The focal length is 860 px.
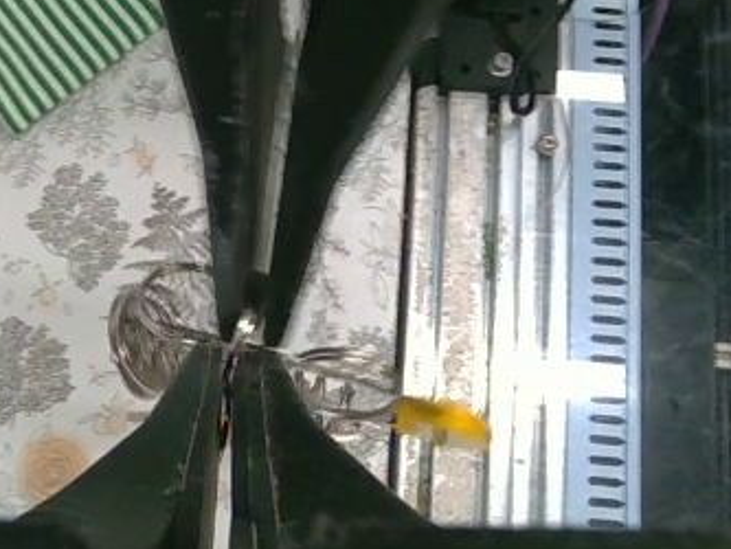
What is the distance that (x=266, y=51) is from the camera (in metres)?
0.12

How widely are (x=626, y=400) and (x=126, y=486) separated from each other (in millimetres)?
444

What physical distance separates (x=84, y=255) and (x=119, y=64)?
0.389ft

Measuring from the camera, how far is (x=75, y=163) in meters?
0.48

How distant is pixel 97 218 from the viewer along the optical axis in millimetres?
477

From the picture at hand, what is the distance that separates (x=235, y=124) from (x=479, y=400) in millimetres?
385

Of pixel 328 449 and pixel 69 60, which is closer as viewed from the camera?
pixel 328 449

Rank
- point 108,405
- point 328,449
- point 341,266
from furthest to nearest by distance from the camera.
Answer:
1. point 341,266
2. point 108,405
3. point 328,449

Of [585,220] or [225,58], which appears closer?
[225,58]

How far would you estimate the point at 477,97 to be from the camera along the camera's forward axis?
517mm

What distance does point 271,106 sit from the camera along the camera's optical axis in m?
0.13

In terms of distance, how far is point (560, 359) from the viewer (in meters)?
0.49

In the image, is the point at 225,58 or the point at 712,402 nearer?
the point at 225,58

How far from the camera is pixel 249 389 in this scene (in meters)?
0.12

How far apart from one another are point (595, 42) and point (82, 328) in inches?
13.66

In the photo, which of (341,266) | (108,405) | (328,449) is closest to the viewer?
(328,449)

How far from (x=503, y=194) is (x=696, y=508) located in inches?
7.88

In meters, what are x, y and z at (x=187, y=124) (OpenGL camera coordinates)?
(-0.105, 0.089, -0.494)

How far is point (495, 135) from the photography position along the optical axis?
20.31 inches

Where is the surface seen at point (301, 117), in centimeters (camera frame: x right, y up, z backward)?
(-0.9, 2.1, -11.6)

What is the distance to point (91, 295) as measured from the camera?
1.538 feet

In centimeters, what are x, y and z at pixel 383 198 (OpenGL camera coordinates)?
(0.9, 4.4, -49.9)

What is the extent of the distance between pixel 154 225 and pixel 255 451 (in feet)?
1.32
